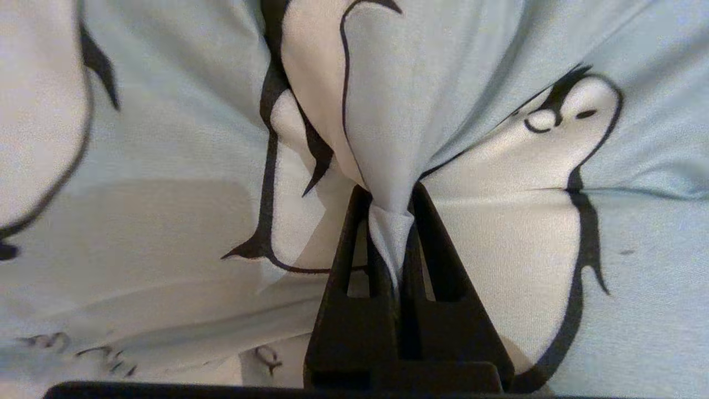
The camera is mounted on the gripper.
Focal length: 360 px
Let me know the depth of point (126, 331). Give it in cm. 13.8 cm.
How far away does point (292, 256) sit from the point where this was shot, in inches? 5.3 in.
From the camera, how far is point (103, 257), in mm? 135 mm.
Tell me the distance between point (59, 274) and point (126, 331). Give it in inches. 1.2 in.
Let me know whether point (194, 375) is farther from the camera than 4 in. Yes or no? Yes.
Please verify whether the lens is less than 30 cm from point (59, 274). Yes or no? Yes.
